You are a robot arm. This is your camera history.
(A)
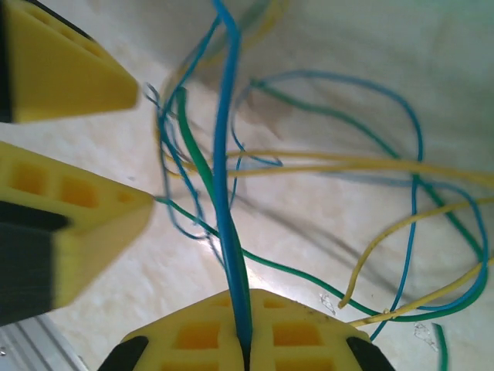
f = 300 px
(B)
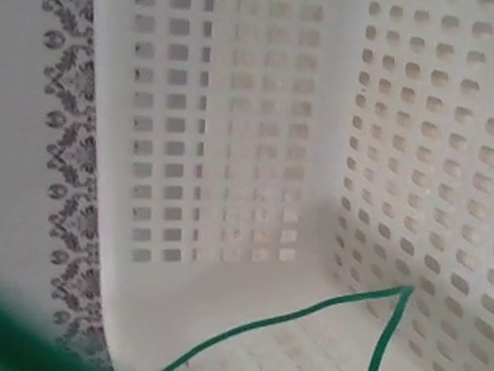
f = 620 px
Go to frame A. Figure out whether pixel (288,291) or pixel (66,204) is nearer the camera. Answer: I'd say pixel (66,204).
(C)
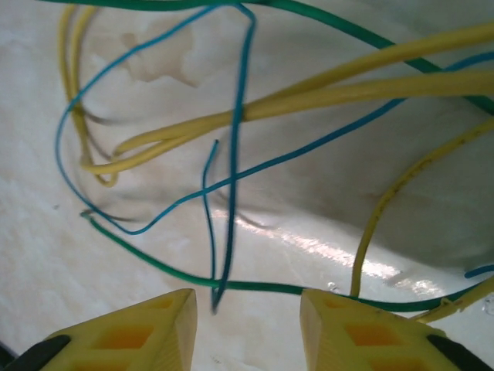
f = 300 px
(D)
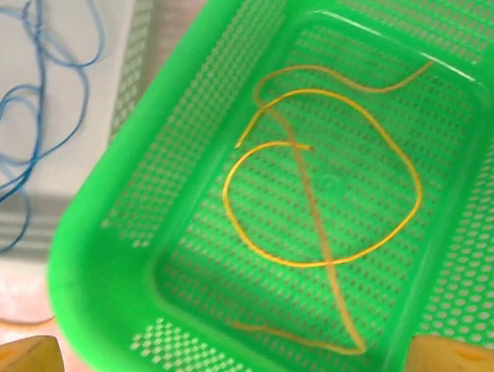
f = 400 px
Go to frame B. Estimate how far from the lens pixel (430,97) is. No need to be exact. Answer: Approximately 0.23 m.
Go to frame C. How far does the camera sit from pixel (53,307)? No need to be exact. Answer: About 0.23 m from the camera.
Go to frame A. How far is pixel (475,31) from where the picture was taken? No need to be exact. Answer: About 0.15 m from the camera.
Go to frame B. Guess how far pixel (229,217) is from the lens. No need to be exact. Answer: 0.30 m, roughly.
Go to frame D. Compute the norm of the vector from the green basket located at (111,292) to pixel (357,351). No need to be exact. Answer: Around 0.18 m, point to point.
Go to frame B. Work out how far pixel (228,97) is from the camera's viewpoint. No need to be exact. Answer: It's 0.28 m away.
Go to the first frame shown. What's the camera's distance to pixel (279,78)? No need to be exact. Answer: I'd estimate 0.20 m.
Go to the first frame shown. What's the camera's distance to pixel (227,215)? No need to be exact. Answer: 0.06 m from the camera.
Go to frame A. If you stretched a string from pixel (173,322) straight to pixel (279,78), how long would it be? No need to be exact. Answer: It's about 0.17 m.
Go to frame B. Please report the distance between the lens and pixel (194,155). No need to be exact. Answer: Roughly 0.28 m.
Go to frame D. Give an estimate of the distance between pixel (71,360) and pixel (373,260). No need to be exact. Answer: About 0.24 m apart.
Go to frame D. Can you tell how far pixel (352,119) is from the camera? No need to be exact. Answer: It's roughly 0.35 m from the lens.
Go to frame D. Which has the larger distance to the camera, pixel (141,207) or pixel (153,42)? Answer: That would be pixel (153,42).
